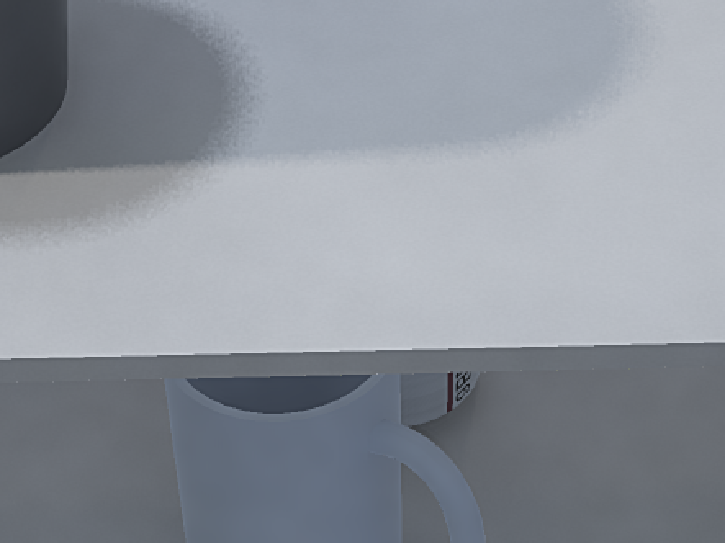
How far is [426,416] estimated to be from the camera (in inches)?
24.70

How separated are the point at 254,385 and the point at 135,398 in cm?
9.5

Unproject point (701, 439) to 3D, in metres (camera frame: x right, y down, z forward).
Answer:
(0.119, 0.059, 0.629)

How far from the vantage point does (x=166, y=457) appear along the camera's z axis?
628 mm

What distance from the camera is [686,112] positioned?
1.350 feet

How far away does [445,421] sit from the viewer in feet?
2.093

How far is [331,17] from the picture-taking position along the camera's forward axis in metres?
0.442

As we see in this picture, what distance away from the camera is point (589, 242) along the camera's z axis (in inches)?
14.90

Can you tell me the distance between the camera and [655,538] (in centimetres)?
59.7

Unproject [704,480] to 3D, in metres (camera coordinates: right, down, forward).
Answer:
(0.118, 0.072, 0.615)

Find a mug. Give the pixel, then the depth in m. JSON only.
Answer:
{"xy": [310, 507], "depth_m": 0.512}

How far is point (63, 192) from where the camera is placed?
394 mm
